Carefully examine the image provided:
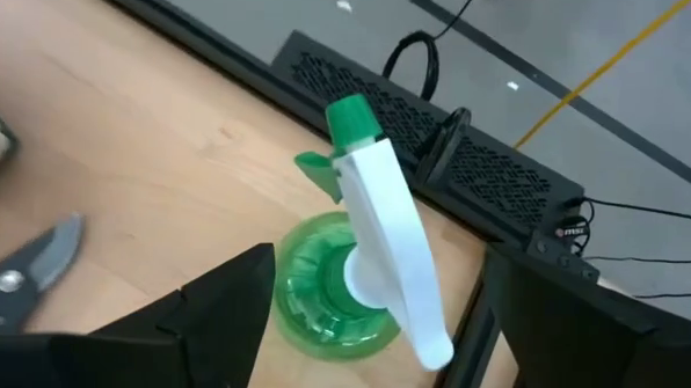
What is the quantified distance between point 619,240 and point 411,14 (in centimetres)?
116.3

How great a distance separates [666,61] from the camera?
1.728 m

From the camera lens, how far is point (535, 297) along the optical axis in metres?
0.081

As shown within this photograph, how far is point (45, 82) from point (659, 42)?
2346 mm

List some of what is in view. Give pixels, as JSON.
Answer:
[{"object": "green spray bottle", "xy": [356, 261]}]

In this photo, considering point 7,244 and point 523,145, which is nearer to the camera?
point 7,244

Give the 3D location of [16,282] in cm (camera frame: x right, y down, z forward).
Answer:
(-19.4, 5.2, 21.5)

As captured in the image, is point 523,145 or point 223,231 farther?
point 523,145

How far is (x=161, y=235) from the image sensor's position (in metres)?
0.248

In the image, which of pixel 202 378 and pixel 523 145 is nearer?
pixel 202 378

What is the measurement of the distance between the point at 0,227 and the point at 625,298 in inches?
12.34

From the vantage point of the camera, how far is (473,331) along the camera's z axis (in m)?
0.258

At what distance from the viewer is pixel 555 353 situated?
7.5 centimetres

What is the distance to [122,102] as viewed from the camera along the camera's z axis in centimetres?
27.0

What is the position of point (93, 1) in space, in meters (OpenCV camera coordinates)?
(-0.196, -0.149, 0.283)

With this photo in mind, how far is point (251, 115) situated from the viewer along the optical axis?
285 millimetres

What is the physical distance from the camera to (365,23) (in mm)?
1421

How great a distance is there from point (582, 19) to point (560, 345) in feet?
6.885
